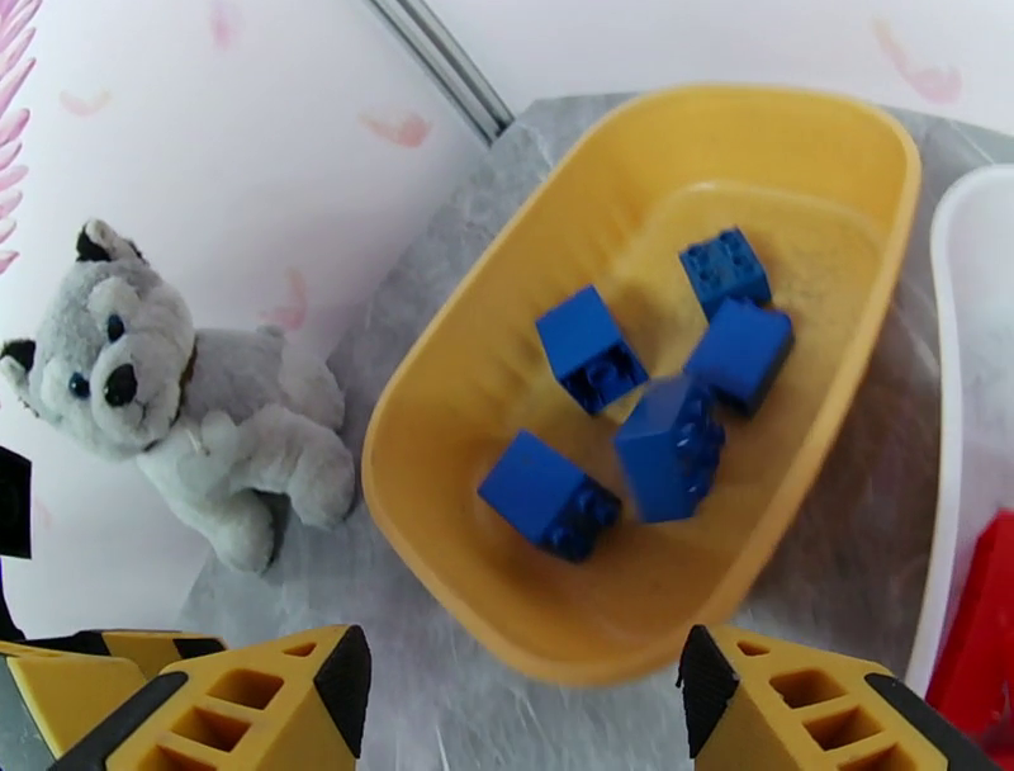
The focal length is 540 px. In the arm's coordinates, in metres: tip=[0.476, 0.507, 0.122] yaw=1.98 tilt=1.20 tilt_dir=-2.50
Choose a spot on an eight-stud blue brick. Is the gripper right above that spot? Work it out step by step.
Eight-stud blue brick: at (671, 440)
Going straight down, the gripper lands at: (611, 671)
Gap right in the image ≈ 0.019 m
Gap up in the image ≈ 0.070 m
Image right, in the arm's axes = (cos(yaw), sin(yaw)) = (cos(1.98), sin(1.98)) = (-0.398, 0.917)
Image up, in the arm's axes = (-sin(yaw), cos(yaw)) = (-0.917, -0.398)
Move = gap right × image right + gap up × image up = 0.019 × (-0.398, 0.917) + 0.070 × (-0.917, -0.398) = (-0.072, -0.010) m
Target = tip + move = (0.476, 0.507) + (-0.072, -0.010) = (0.404, 0.497) m
Length of the move = √((-0.072)² + (-0.010)²) = 0.073 m
Lined up (within 0.02 m)? 0.073 ≥ 0.02, so no
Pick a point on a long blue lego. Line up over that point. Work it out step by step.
Long blue lego: at (737, 359)
Going straight down, the gripper lands at: (611, 671)
Gap right in the image ≈ 0.046 m
Gap up in the image ≈ 0.109 m
Image right, in the arm's axes = (cos(yaw), sin(yaw)) = (cos(1.98), sin(1.98)) = (-0.398, 0.917)
Image up, in the arm's axes = (-sin(yaw), cos(yaw)) = (-0.917, -0.398)
Move = gap right × image right + gap up × image up = 0.046 × (-0.398, 0.917) + 0.109 × (-0.917, -0.398) = (-0.118, -0.001) m
Target = tip + move = (0.476, 0.507) + (-0.118, -0.001) = (0.358, 0.506) m
Length of the move = √((-0.118)² + (-0.001)²) = 0.118 m
Lined up before moving (within 0.02 m)? 0.118 ≥ 0.02, so no
